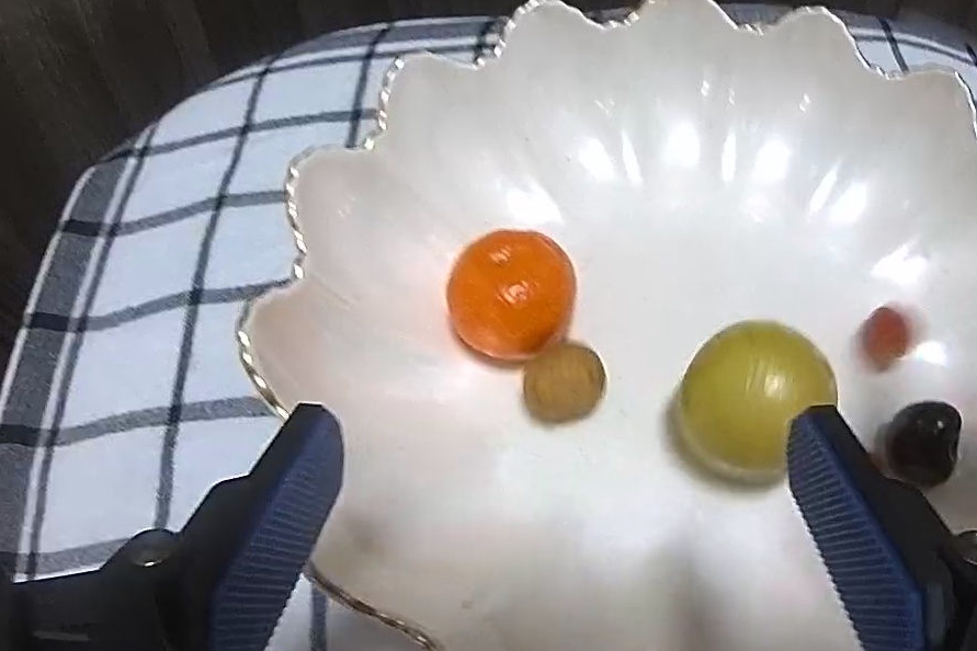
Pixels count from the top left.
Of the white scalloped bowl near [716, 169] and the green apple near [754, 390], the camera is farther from the white scalloped bowl.
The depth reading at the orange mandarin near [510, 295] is 0.216 m.
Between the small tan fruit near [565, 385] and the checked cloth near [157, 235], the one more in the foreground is the small tan fruit.
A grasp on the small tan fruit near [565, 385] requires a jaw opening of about 0.027 m.
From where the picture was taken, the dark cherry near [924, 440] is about 0.187 m away.
